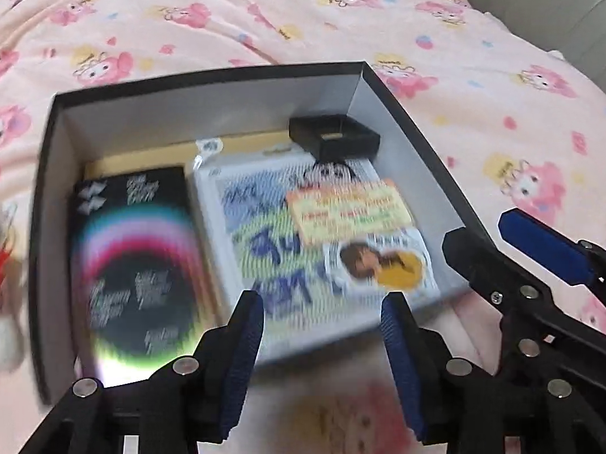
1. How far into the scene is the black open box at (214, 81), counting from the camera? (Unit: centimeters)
27.1 centimeters
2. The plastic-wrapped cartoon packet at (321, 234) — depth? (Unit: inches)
10.8 inches
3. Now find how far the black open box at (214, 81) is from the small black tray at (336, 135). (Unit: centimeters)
12.3 centimeters
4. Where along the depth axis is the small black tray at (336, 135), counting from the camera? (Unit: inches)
12.8 inches
